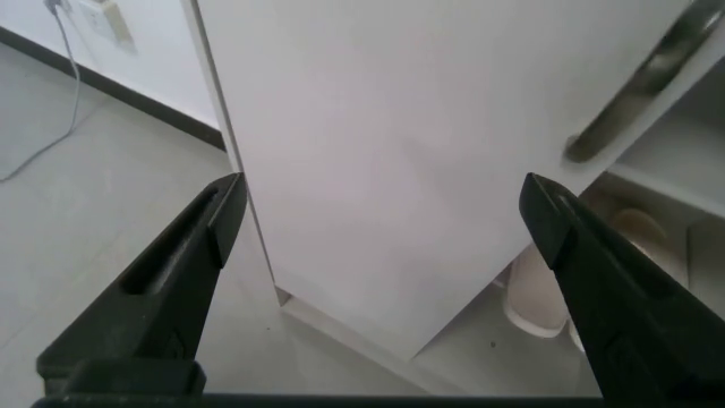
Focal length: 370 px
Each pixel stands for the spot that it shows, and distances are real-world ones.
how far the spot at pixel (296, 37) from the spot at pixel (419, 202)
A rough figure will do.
About 16 centimetres.
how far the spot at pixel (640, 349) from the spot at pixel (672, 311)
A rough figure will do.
About 1 centimetre.
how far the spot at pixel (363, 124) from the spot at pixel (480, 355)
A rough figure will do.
About 53 centimetres.
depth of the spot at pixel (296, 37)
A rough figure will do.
About 25 centimetres.
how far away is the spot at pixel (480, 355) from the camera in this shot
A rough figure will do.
About 64 centimetres.
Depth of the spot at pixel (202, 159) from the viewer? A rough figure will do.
About 96 centimetres.
